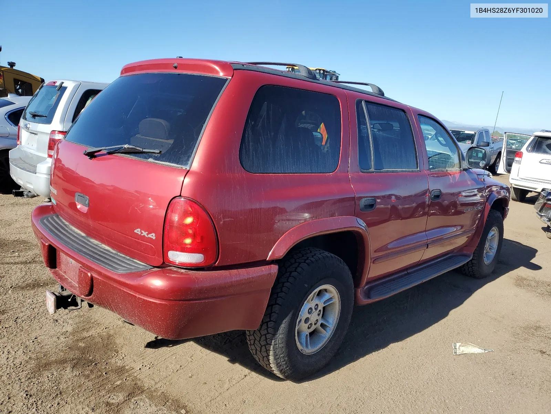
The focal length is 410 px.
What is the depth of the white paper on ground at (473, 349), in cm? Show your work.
Endpoints: (452, 350), (493, 350)
Actual size ≈ 32.9 cm
Size in pixels = 493 − 452 = 41 px
Distance = focal length × actual size / size in pixels = 410 × 32.9 / 41 = 329.0 cm
